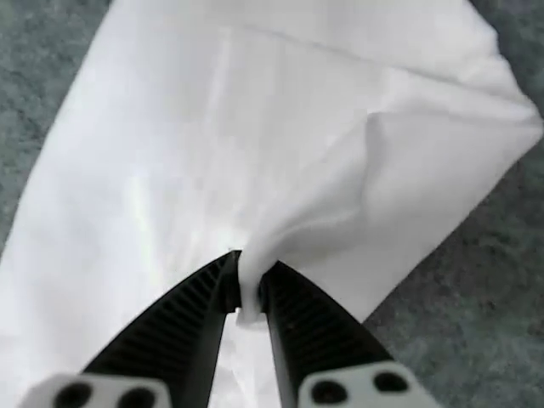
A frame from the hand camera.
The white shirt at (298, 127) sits 13.6 cm from the camera.
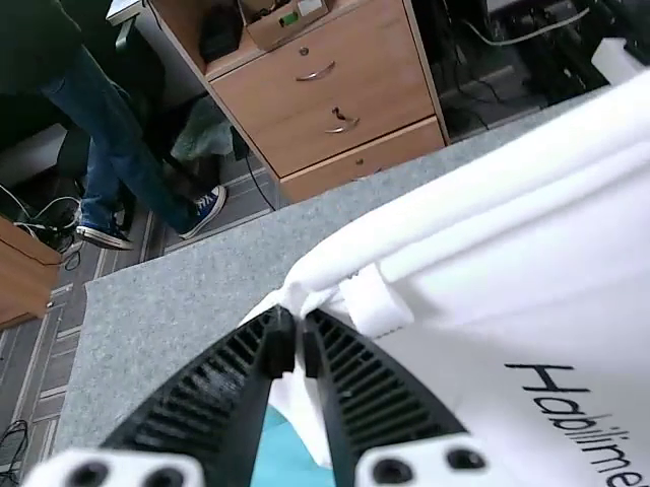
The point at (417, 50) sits 108.2 cm from the camera.
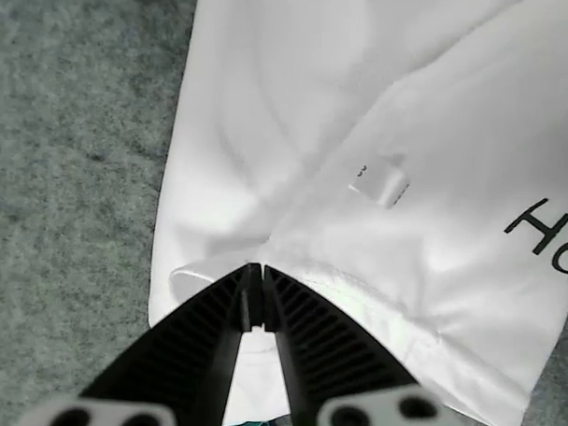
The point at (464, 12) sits 14.4 cm from the camera.
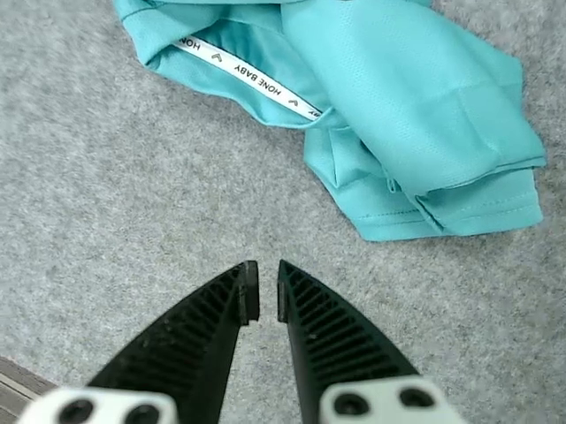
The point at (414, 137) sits 17.7 cm from the camera.
